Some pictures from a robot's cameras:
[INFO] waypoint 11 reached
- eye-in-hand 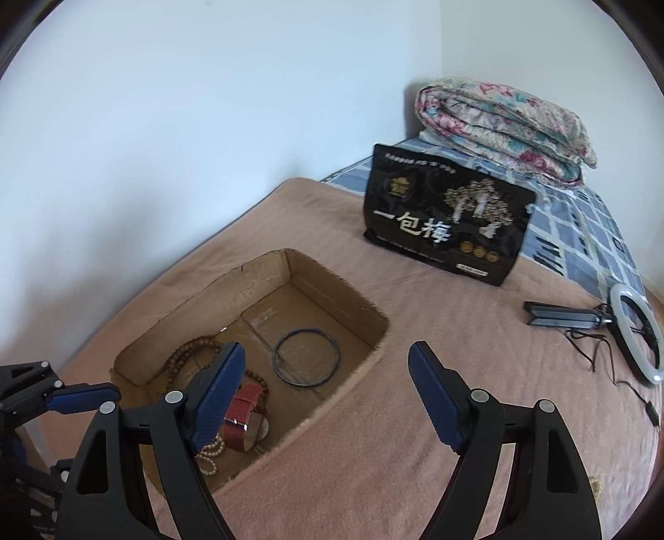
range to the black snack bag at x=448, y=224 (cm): 31
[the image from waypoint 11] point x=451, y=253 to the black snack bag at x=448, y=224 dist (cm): 4
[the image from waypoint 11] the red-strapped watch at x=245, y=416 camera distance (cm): 17
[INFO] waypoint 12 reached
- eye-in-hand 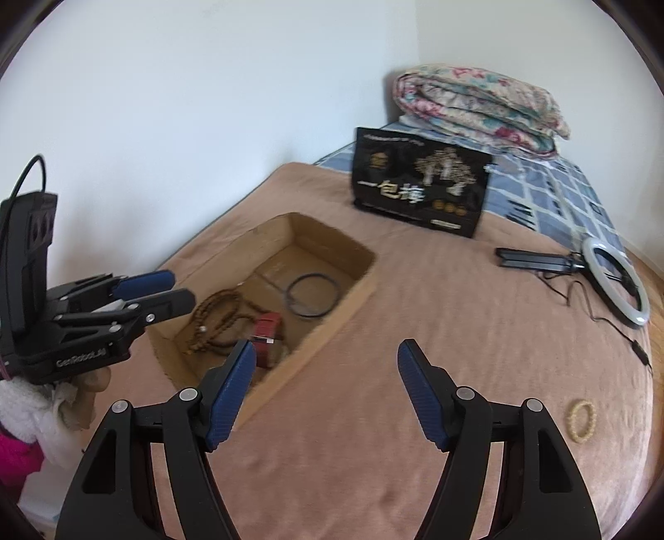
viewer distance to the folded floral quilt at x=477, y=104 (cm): 69
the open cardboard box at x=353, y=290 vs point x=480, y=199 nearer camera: open cardboard box at x=353, y=290
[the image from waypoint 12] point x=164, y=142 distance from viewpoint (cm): 34
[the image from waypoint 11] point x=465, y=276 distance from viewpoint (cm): 34
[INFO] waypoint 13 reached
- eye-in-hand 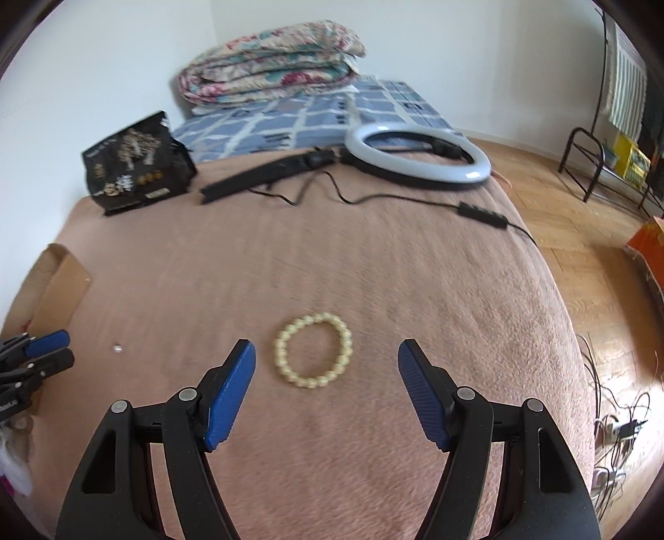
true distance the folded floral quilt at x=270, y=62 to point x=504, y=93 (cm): 133
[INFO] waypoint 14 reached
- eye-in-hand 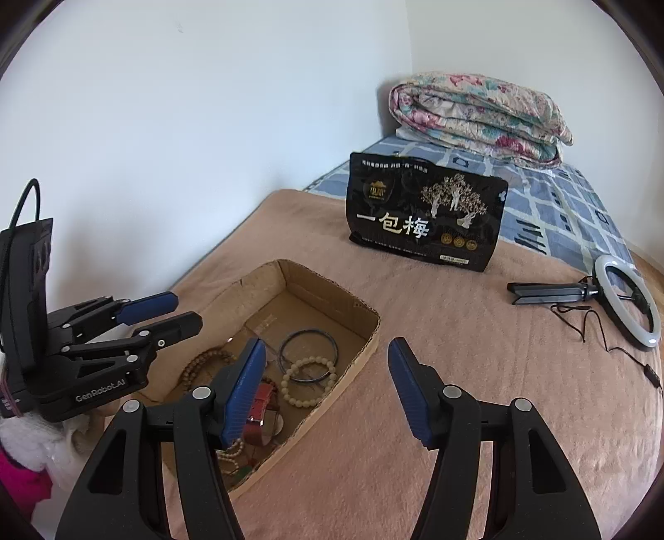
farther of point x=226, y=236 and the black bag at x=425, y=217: point x=226, y=236
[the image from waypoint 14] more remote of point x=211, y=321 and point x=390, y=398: point x=211, y=321
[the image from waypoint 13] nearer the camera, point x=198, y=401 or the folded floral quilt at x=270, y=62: point x=198, y=401
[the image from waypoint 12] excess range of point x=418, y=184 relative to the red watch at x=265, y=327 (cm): 14
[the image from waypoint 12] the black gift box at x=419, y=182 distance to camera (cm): 38
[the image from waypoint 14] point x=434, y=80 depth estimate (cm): 66
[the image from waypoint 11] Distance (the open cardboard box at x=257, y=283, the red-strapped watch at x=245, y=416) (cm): 17
